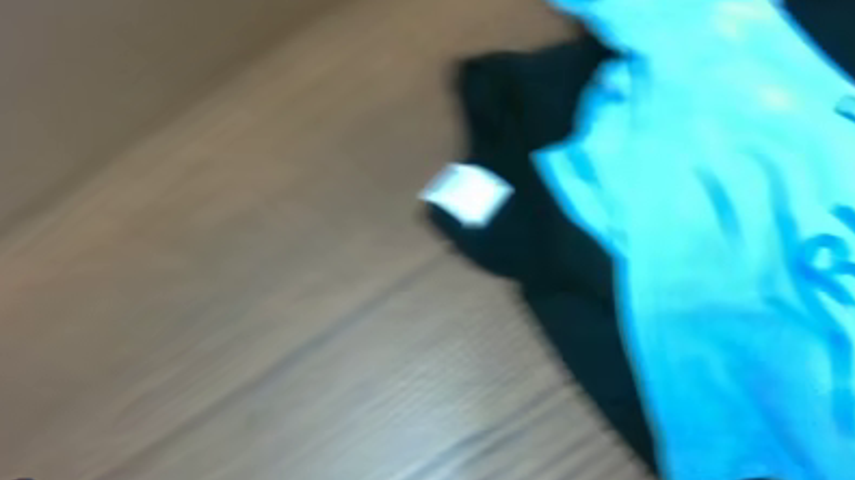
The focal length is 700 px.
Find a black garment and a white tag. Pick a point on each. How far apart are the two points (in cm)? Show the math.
Black garment: pixel (531, 232), depth ≈ 34.0 cm
White tag: pixel (459, 195), depth ≈ 34.9 cm
Offset in the image plane ≈ 3.8 cm
Depth offset = 34.9 - 34.0 = 0.9 cm
Distance = √(offset in the image plane² + depth offset²) = √(3.8² + 0.9²) = 3.9 cm
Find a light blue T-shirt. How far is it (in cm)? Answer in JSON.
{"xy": [760, 288], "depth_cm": 30.3}
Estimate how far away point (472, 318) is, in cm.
34.5
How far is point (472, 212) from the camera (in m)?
0.35
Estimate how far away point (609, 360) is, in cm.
31.9
